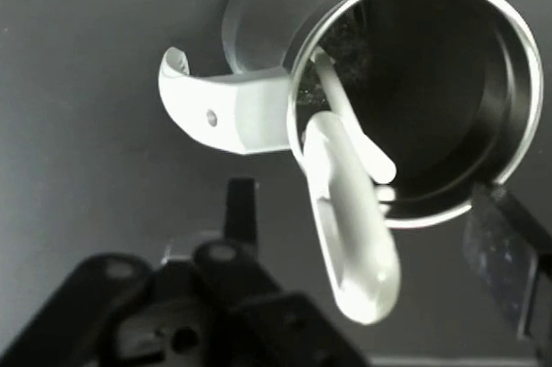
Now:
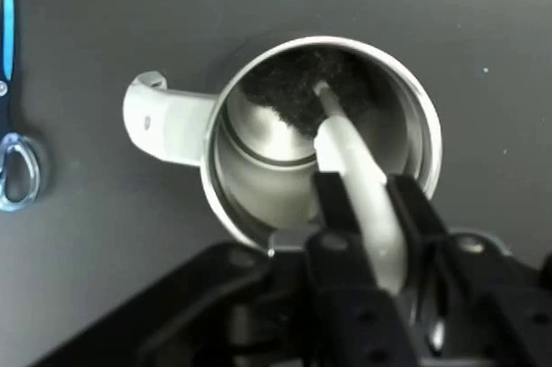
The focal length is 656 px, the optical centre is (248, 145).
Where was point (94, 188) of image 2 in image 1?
[20, 25]
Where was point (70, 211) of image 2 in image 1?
out of view
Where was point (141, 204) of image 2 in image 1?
[77, 37]
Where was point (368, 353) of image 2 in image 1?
on the gripper
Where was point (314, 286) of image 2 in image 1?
on the gripper
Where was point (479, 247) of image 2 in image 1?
on the gripper
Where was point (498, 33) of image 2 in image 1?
out of view
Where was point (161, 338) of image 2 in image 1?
on the gripper
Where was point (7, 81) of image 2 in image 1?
out of view
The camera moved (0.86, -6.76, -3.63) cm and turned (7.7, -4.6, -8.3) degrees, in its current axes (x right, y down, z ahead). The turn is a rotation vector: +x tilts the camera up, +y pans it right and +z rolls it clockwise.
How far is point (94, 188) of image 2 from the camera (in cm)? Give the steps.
Match in image 1: (20, 25)
Lens distortion: small
Without the rotation = (20, 25) rotated by (-7.7, 4.6, 8.3) degrees = (93, 89)
Shift in y = 89 − 188 = -99 px
Pixels from centre = 89 − 145 = -56 px
Depth = (focal length × move down − pixels from centre × move ahead) ÷ shift = (656 × (-6.76) − (-56) × (-3.63)) ÷ (-99) = (-4434.56 − 203.28) ÷ (-99) = -4637.84 ÷ (-99) = 46.8 cm
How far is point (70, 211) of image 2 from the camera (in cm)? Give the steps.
Match in image 1: out of view, so can't triangulate
Depth ≈ 47.3 cm
